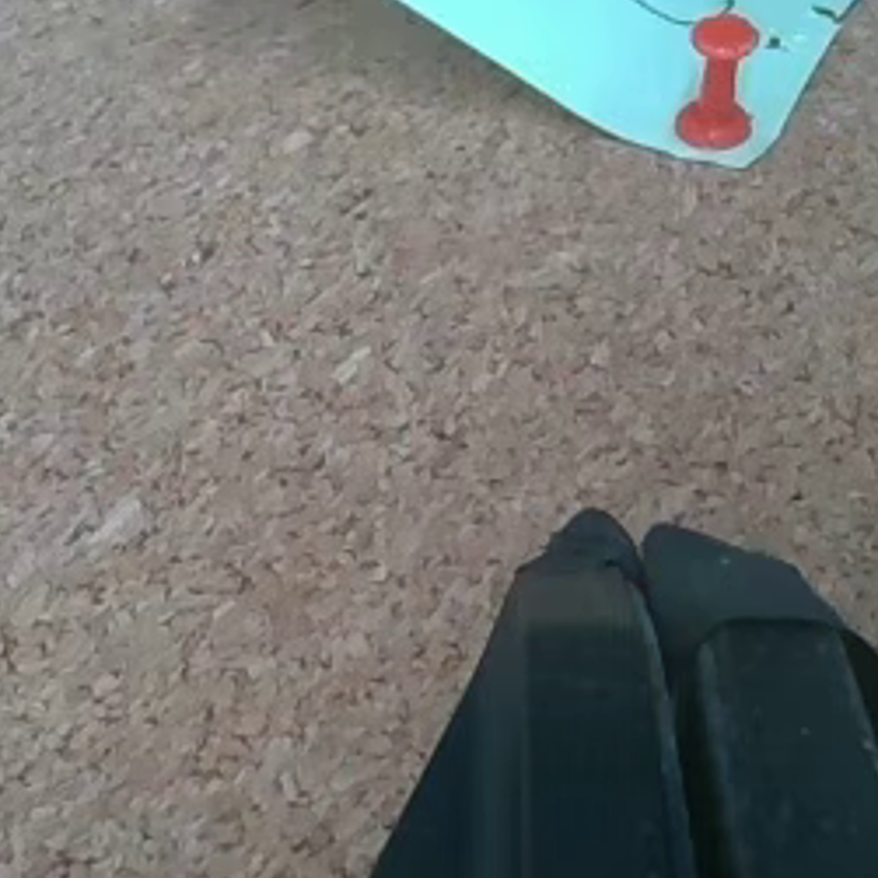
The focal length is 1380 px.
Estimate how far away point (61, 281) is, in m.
0.140
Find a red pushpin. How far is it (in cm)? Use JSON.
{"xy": [711, 124], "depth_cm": 14.3}
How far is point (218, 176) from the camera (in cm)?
14.8
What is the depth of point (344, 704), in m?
0.105
